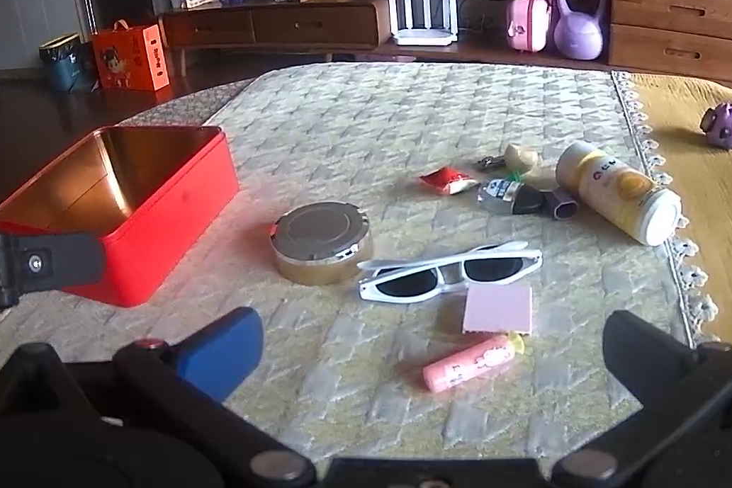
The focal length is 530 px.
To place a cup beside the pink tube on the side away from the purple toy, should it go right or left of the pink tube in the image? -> left
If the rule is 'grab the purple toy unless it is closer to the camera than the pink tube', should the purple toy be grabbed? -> yes
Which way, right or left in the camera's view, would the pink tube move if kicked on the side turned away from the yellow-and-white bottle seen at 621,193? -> right
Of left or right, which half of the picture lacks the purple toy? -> left
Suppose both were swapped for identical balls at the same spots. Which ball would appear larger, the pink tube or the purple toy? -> the pink tube
